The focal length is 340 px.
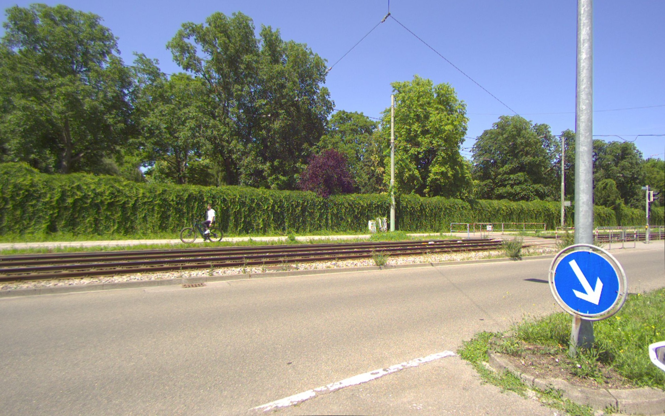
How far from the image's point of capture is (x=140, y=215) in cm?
1805

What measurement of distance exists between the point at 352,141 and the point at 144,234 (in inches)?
1302

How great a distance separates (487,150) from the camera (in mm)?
49977

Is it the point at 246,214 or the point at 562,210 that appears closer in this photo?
the point at 246,214

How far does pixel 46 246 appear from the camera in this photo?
1245 cm

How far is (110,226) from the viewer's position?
17.3 m

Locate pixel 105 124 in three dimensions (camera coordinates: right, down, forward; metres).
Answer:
(-18.42, -6.61, 27.32)

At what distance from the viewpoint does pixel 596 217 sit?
1807 inches

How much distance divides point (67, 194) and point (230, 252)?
32.0ft

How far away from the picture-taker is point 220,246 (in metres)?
14.4

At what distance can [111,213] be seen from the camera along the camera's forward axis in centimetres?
1736

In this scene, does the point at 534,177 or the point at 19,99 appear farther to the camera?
the point at 534,177

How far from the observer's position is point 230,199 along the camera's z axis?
20.5 meters

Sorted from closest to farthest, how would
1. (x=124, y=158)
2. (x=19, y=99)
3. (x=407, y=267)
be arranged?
(x=407, y=267)
(x=19, y=99)
(x=124, y=158)

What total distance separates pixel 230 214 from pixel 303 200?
4899 mm

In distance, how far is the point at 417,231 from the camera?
88.1ft

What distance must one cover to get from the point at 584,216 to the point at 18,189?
54.5 metres

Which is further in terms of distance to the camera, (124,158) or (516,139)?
(516,139)

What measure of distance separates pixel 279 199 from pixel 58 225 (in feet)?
37.3

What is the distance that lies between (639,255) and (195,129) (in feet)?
88.8

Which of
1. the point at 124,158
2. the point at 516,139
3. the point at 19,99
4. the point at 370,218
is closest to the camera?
the point at 19,99

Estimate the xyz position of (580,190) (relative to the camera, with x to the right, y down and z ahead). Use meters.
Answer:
(35.05, -2.79, 48.68)

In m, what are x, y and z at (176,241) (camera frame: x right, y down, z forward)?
(-6.92, 1.29, 14.89)
